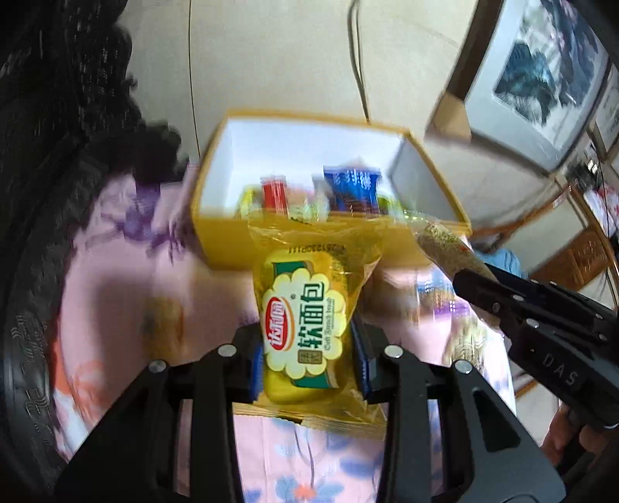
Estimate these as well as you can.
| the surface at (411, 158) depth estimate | 14.9 in. |
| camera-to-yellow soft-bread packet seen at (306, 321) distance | 3.4 in. |
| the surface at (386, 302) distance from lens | 11.1 in. |
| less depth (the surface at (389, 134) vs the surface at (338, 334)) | The surface at (338, 334). |
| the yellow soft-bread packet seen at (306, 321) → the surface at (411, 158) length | 15.4 in. |
